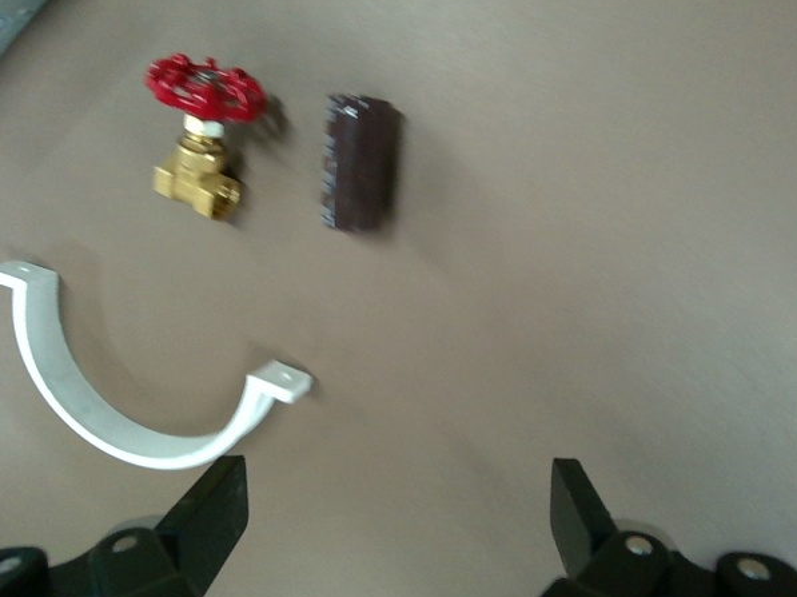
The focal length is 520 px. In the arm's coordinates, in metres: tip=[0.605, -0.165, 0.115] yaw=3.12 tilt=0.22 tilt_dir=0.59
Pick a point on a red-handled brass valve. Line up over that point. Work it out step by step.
Red-handled brass valve: at (203, 139)
Where the gripper would land: (450, 359)
Error right in the image: about -0.117 m
Error up in the image: about 0.118 m
Image right, in the arm's axes = (cos(yaw), sin(yaw)) = (cos(3.12), sin(3.12)) = (-1.000, 0.022)
Image up, in the arm's axes = (-sin(yaw), cos(yaw)) = (-0.022, -1.000)
Move = error right * image right + error up * image up = -0.117 * (-1.000, 0.022) + 0.118 * (-0.022, -1.000) = (0.114, -0.121) m
New position = tip + move = (0.605, -0.165) + (0.114, -0.121) = (0.719, -0.286) m
Distance to move = sqrt(0.114^2 + (-0.121)^2) = 0.166 m
Lined up before moving (within 0.02 m)? 0.166 >= 0.02, so no
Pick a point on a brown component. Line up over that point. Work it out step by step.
Brown component: at (361, 163)
Where the gripper would land: (450, 359)
Error right in the image: about -0.036 m
Error up in the image: about 0.103 m
Image right, in the arm's axes = (cos(yaw), sin(yaw)) = (cos(3.12), sin(3.12)) = (-1.000, 0.022)
Image up, in the arm's axes = (-sin(yaw), cos(yaw)) = (-0.022, -1.000)
Move = error right * image right + error up * image up = -0.036 * (-1.000, 0.022) + 0.103 * (-0.022, -1.000) = (0.034, -0.104) m
New position = tip + move = (0.605, -0.165) + (0.034, -0.104) = (0.639, -0.269) m
Distance to move = sqrt(0.034^2 + (-0.104)^2) = 0.109 m
Lined up before moving (within 0.02 m)? 0.109 >= 0.02, so no
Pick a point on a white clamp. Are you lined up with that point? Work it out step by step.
White clamp: at (108, 425)
Where the gripper would land: (450, 359)
Error right in the image: about -0.217 m
Error up in the image: about -0.051 m
Image right, in the arm's axes = (cos(yaw), sin(yaw)) = (cos(3.12), sin(3.12)) = (-1.000, 0.022)
Image up, in the arm's axes = (-sin(yaw), cos(yaw)) = (-0.022, -1.000)
Move = error right * image right + error up * image up = -0.217 * (-1.000, 0.022) + (-0.051) * (-0.022, -1.000) = (0.218, 0.046) m
New position = tip + move = (0.605, -0.165) + (0.218, 0.046) = (0.823, -0.119) m
Distance to move = sqrt(0.218^2 + 0.046^2) = 0.223 m
Lined up (within 0.02 m)? 0.223 >= 0.02, so no
